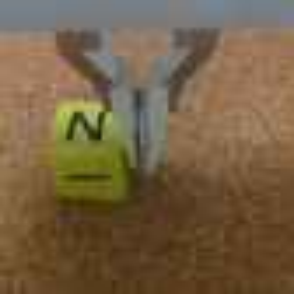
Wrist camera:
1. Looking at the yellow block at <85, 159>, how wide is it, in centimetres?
3.3
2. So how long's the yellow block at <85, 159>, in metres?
0.046
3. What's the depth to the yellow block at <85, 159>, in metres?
0.163
